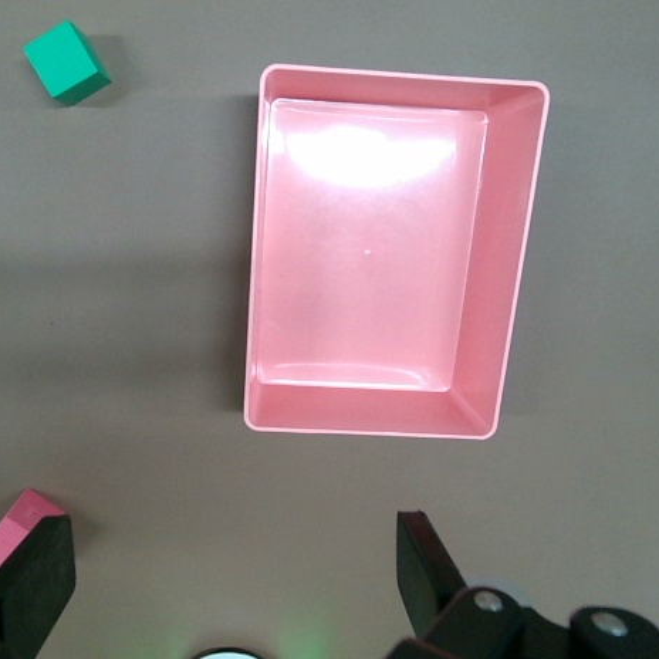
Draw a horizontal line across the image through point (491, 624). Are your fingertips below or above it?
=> above
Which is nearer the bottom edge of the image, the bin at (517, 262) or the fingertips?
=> the fingertips
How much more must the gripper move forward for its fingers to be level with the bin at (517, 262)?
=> 342 mm
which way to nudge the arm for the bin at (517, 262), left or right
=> right
